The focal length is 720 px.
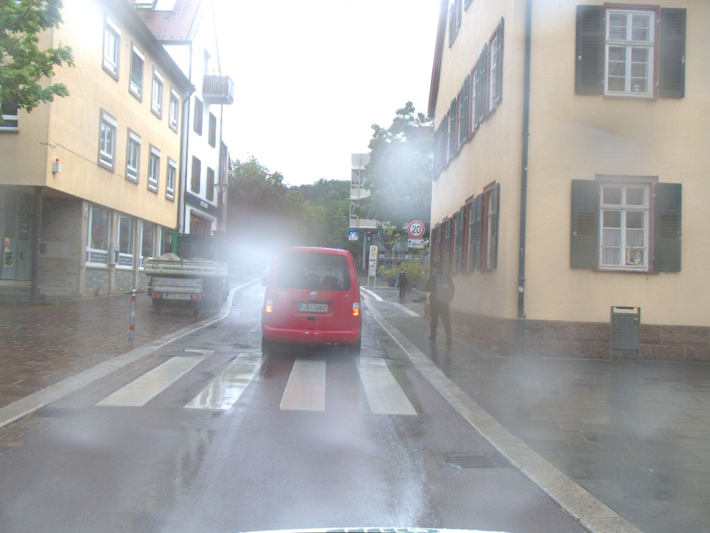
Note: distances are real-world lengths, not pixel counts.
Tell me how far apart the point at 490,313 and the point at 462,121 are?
5.95 metres

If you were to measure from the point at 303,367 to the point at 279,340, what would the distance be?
0.60 m

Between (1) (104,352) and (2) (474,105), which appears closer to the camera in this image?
(1) (104,352)

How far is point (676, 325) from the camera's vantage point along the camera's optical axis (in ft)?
42.4

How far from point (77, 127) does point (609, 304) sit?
17652 millimetres

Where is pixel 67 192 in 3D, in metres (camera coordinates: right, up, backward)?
(-9.04, 2.23, -22.37)

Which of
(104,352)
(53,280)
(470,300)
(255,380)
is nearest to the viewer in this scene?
(255,380)

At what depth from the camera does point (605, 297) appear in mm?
13068

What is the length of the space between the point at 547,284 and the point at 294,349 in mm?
4784

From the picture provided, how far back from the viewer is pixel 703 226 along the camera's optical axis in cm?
1313

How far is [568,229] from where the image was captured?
13.1 m

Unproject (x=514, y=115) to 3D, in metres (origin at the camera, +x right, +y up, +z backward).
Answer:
(2.92, 2.63, -13.12)

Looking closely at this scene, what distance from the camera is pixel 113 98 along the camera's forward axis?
2634cm

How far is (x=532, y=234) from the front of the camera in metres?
13.1

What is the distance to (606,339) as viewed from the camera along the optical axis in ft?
42.4

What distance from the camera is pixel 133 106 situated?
28730 mm

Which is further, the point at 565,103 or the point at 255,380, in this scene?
the point at 565,103

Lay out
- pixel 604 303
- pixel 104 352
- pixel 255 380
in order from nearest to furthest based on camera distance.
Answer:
pixel 255 380 < pixel 104 352 < pixel 604 303

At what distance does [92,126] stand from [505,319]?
17216mm

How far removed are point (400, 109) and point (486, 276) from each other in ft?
57.2

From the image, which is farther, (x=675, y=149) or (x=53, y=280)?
(x=53, y=280)

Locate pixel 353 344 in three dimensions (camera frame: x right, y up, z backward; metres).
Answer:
(-0.03, -1.22, -11.77)

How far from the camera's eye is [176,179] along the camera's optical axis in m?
36.1
